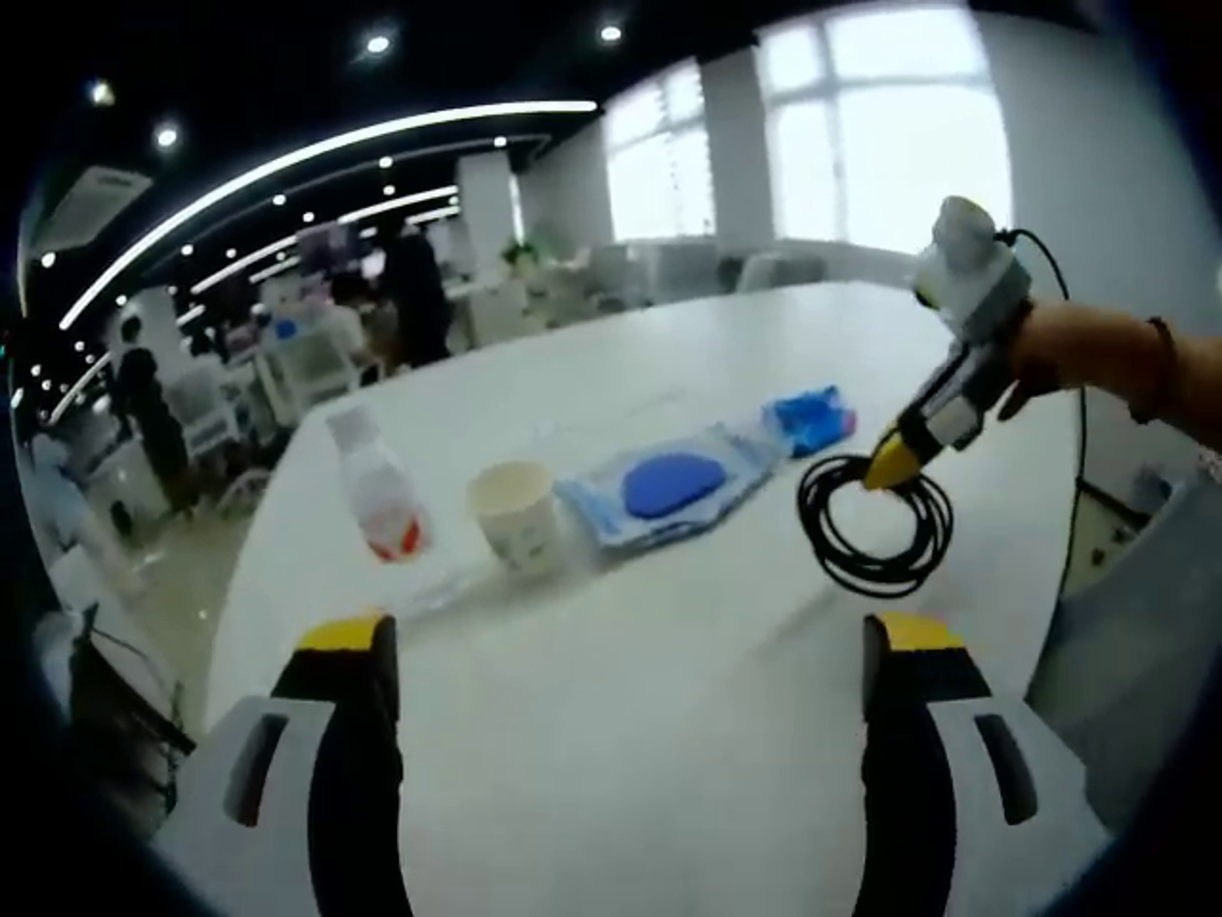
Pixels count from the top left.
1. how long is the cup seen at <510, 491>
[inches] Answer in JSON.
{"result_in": 3.5}
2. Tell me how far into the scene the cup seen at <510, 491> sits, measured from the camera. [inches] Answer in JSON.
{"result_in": 12.0}
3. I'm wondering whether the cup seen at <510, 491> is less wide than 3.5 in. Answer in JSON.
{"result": true}
